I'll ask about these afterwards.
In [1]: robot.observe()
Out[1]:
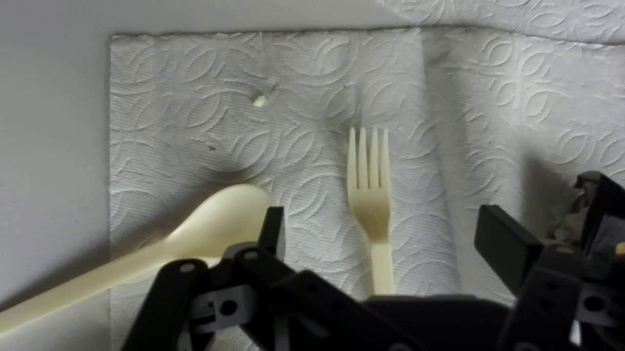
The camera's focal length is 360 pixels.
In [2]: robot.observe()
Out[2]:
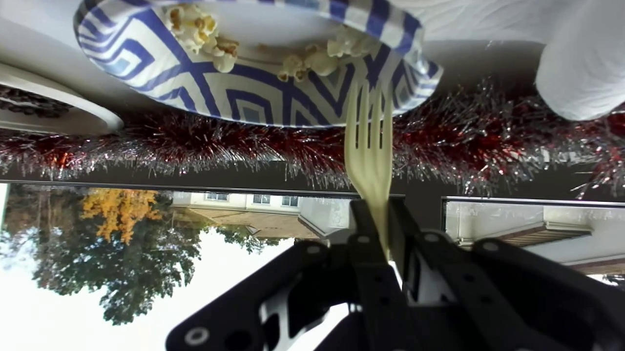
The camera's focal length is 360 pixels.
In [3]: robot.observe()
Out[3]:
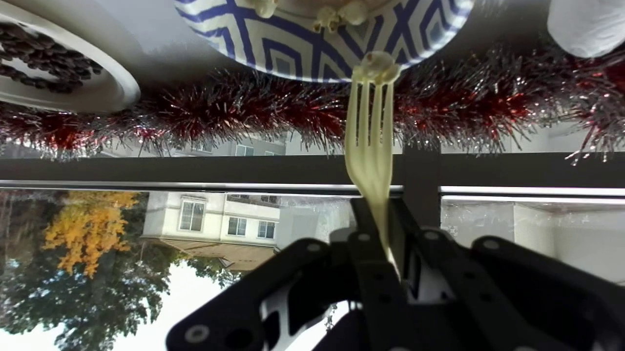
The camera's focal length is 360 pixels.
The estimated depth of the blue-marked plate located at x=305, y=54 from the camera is 9.4 inches.
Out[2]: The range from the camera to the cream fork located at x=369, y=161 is 6.8 inches.
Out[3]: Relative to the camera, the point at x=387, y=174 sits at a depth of 6.7 inches.
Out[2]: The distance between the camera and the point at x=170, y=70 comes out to 7.3 inches.
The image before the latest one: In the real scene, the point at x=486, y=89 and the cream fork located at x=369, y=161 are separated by 4.3 inches, point to point.
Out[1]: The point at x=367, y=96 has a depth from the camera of 8.2 inches.
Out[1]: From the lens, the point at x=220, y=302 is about 4.4 inches away.
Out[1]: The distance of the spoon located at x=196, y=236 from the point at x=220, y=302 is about 2.8 inches.
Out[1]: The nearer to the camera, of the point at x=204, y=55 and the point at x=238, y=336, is the point at x=238, y=336.
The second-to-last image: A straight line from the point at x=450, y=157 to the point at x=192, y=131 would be 8.8 inches long.
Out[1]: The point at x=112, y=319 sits 6.7 inches from the camera.
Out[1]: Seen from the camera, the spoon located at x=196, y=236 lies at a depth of 6.9 inches.
